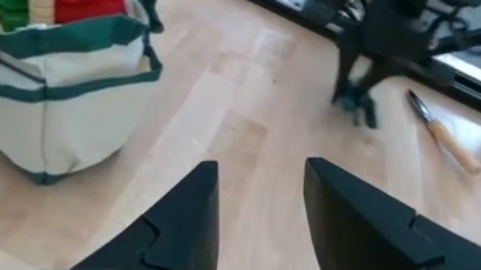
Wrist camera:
Give the distance from the end effector fingertips to the bag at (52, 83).
about 7.6 inches

